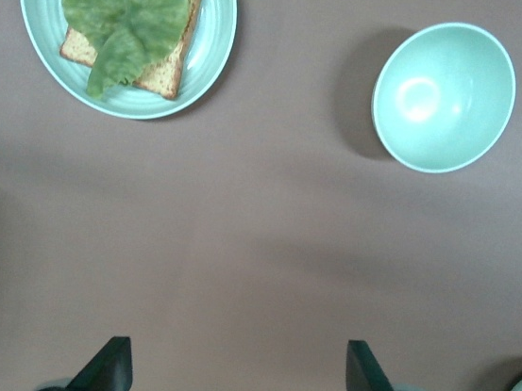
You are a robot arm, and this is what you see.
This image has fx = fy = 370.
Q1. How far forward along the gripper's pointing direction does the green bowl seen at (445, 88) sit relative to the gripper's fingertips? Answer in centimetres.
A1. Still 23.7 cm.

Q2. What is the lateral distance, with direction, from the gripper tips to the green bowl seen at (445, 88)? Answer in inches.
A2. About 8.0 in to the right, I think.

